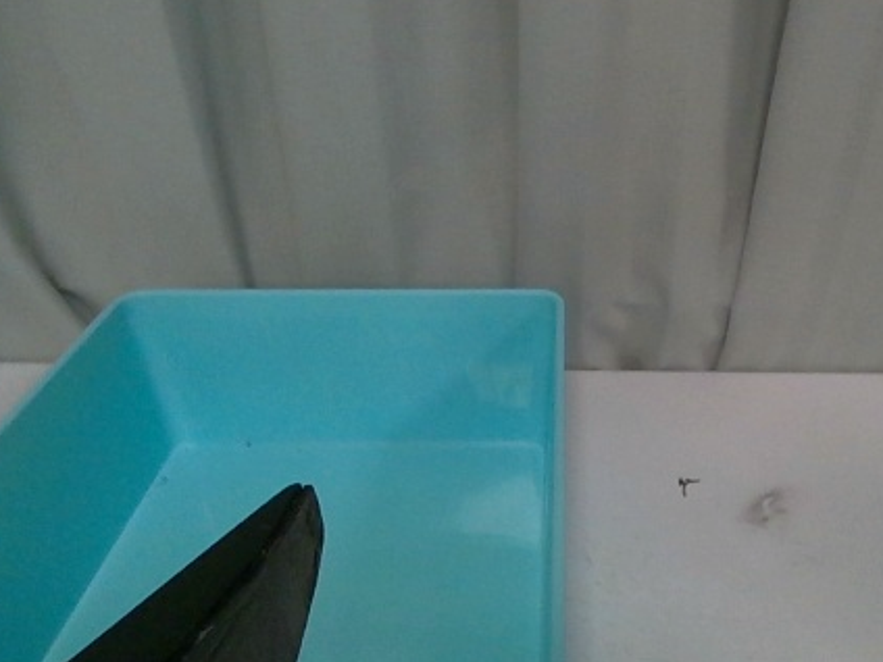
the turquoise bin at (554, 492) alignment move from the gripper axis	14 millimetres to the left and 157 millimetres down.
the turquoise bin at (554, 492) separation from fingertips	236 millimetres.
